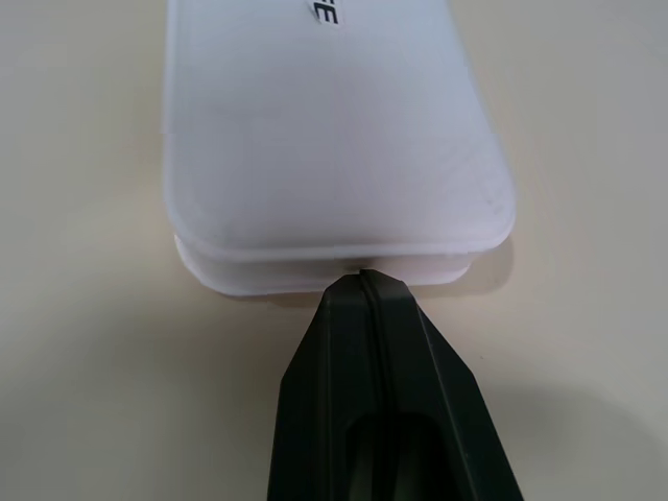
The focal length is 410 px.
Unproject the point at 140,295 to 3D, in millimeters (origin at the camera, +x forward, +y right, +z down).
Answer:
(97, -45, 11)

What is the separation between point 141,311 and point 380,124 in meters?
0.071

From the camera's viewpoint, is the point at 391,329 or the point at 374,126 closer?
the point at 391,329

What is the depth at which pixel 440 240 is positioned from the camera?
8.9 centimetres

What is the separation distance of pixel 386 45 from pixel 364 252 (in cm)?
6.1

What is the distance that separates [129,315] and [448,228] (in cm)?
7.5

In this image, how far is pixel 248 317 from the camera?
99 millimetres

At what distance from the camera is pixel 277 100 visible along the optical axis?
9.6 cm

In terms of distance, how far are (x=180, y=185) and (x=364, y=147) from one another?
41mm

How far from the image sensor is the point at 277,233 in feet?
0.270

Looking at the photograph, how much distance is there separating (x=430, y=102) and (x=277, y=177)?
4.7 cm

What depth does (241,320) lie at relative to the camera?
0.322 ft

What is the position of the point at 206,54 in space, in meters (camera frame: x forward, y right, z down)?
(0.098, -0.029, -0.047)

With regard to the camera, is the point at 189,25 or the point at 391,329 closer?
the point at 391,329

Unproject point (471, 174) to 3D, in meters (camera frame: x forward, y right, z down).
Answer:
(0.097, 0.034, -0.018)

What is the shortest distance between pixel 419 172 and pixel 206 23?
0.065 metres

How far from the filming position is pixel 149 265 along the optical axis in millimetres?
101

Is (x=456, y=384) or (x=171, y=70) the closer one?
(x=456, y=384)

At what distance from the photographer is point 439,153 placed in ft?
0.321

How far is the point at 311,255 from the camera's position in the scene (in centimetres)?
8.3

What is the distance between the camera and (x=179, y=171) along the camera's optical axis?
0.084 meters
